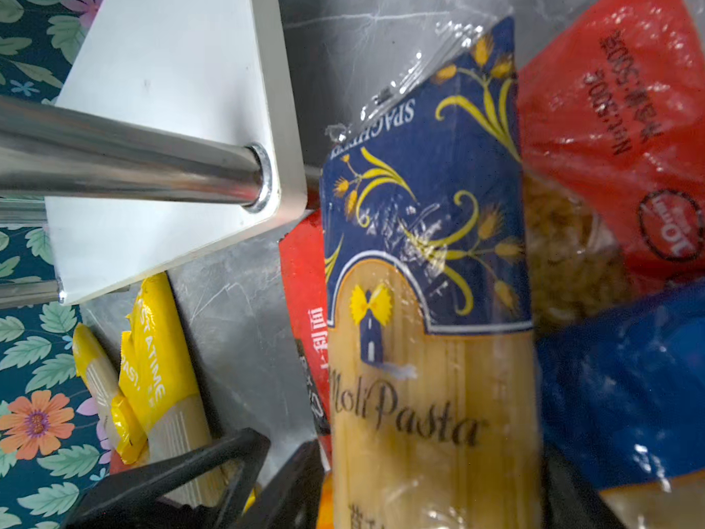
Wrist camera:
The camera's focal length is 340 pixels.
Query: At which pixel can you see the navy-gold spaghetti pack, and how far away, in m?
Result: [430, 337], 0.09 meters
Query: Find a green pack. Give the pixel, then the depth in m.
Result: No green pack in view.
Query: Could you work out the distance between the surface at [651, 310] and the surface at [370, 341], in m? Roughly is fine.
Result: Approximately 0.08 meters.
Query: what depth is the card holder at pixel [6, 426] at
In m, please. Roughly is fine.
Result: Not in frame.
